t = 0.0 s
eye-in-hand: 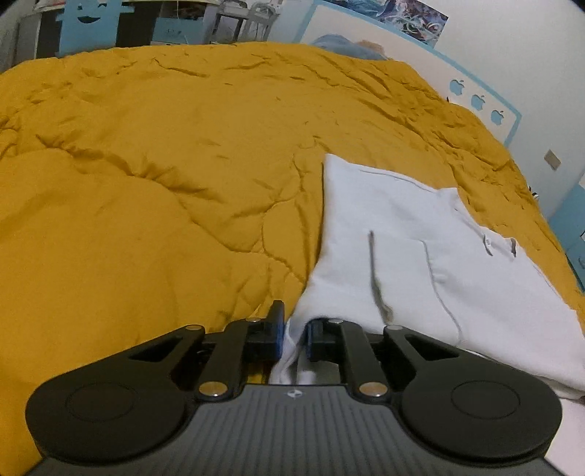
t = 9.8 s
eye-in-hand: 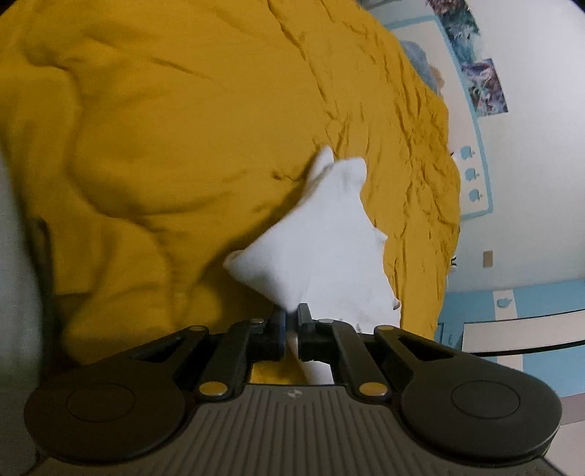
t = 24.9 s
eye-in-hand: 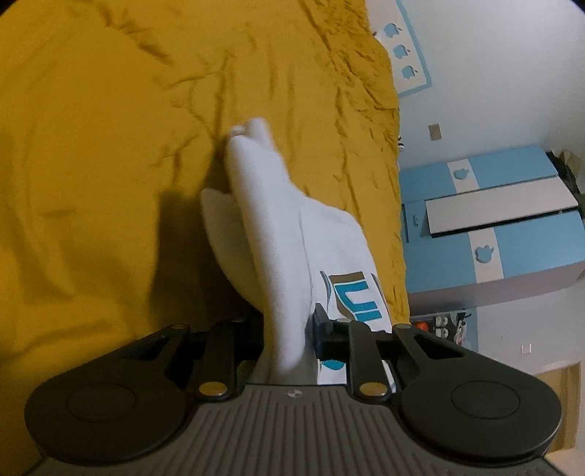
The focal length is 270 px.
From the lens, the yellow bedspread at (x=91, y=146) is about 95 millimeters away.
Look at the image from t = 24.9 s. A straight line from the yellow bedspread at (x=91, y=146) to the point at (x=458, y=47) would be 2122 millimeters long.
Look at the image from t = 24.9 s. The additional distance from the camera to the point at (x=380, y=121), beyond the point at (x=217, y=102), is 943 millimeters.
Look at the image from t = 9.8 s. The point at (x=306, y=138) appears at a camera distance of 269 millimeters.
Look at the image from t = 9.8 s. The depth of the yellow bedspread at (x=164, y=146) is 136 millimeters.
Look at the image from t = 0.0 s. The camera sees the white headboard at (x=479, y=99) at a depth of 1225 millimeters.
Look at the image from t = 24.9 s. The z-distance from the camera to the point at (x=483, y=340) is 1738 millimeters.
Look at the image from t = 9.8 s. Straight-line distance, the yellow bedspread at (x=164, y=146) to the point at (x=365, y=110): 529 millimeters.
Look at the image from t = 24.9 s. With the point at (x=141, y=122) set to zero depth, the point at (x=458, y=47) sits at 1091 millimeters.
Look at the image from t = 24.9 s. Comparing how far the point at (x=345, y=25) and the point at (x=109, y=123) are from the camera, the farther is the point at (x=345, y=25).
